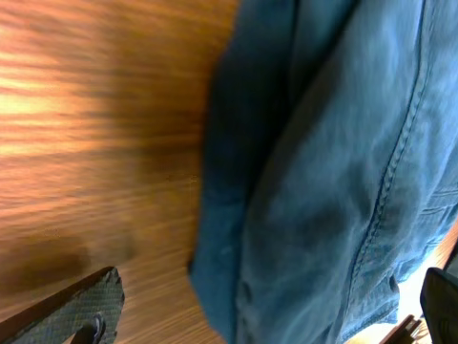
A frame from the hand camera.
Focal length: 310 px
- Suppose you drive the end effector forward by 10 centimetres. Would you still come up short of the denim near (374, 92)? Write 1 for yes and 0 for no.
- 0
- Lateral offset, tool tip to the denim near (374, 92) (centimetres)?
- 4.5 centimetres right.
